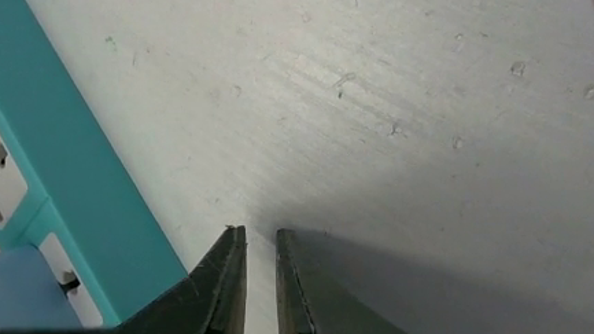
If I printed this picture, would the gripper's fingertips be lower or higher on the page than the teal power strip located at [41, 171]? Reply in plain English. In the picture, the gripper's fingertips appear lower than the teal power strip located at [41, 171].
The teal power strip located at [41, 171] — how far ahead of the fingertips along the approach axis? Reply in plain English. 2.9 centimetres forward.
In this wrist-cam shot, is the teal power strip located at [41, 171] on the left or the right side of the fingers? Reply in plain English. Hmm, left.
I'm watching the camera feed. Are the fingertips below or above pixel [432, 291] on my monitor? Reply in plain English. In the shot, the fingertips are above pixel [432, 291].
